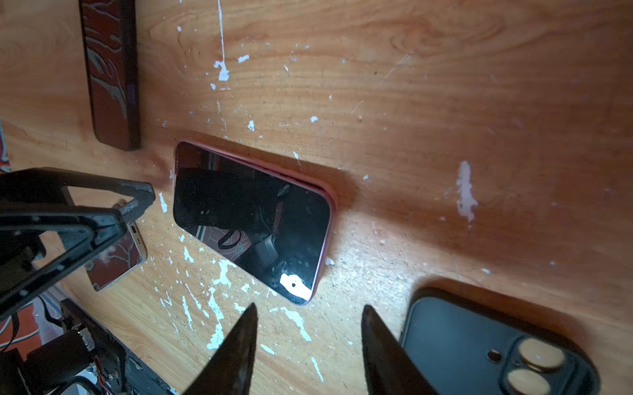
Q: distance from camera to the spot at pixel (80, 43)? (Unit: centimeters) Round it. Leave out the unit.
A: 25
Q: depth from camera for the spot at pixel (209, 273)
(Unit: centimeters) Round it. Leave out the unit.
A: 21
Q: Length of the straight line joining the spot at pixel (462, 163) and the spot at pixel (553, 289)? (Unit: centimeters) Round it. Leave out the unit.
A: 7
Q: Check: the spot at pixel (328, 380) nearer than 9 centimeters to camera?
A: No.
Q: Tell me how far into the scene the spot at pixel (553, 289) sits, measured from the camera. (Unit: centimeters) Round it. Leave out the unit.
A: 10
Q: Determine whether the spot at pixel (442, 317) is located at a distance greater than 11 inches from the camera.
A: No.
